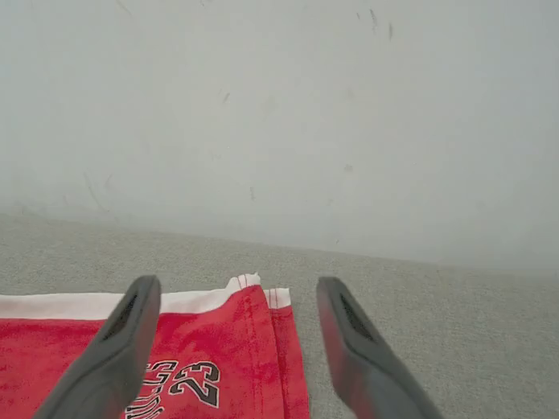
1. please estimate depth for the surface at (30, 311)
11.0 inches
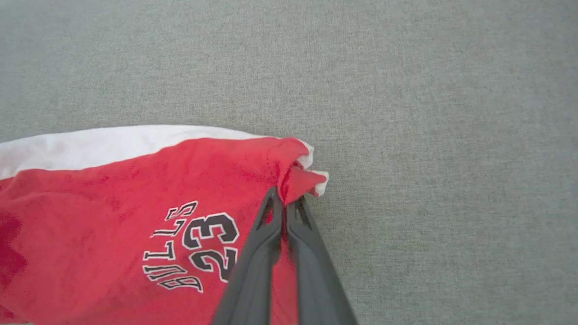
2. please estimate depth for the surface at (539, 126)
6.5 inches
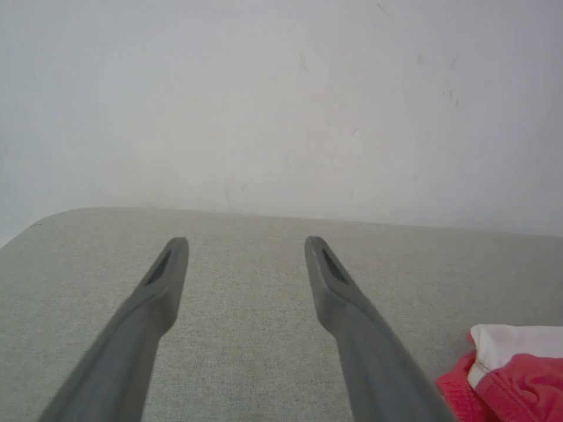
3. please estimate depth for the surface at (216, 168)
22.1 inches
